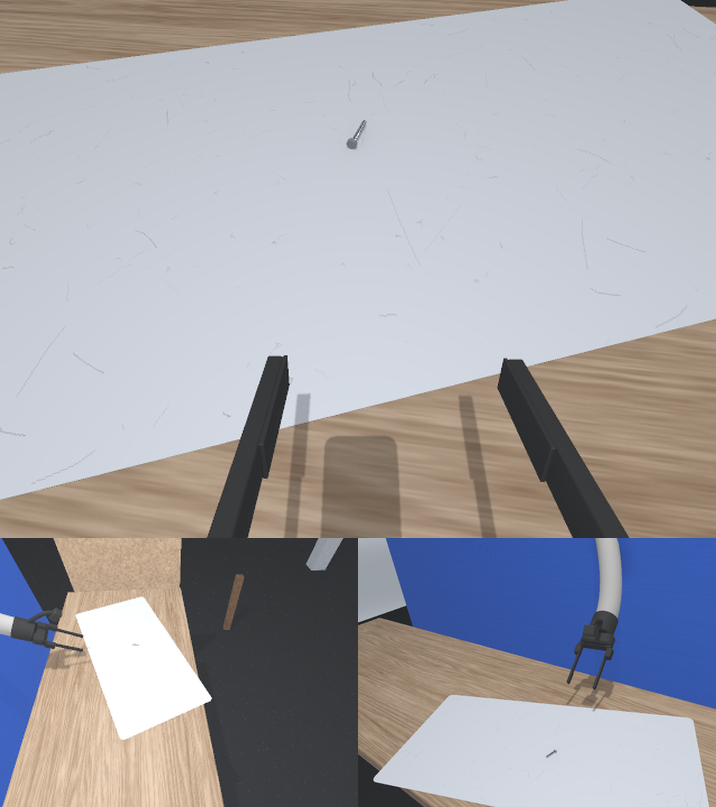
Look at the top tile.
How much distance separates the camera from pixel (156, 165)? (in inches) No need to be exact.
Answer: It's roughly 10 inches from the lens.
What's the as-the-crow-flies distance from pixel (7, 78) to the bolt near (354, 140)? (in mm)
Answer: Somewhere around 298 millimetres.
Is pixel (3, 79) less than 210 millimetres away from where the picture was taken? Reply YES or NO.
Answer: NO.
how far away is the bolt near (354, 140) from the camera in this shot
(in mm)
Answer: Somewhere near 264 millimetres.
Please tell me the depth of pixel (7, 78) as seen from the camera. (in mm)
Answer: I'd say 318 millimetres.
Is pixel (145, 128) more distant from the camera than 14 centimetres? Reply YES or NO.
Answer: YES.
